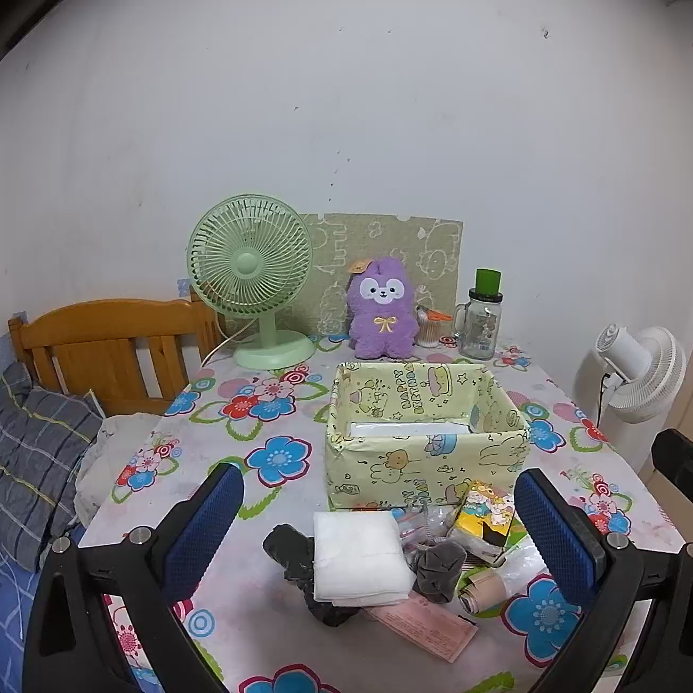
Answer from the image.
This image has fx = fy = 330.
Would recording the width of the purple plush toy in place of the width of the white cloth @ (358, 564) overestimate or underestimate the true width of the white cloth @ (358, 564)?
overestimate
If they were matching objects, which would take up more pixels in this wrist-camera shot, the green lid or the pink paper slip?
the pink paper slip
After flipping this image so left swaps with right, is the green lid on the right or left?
left
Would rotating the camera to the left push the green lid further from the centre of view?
yes
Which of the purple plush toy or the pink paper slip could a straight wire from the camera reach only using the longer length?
the purple plush toy
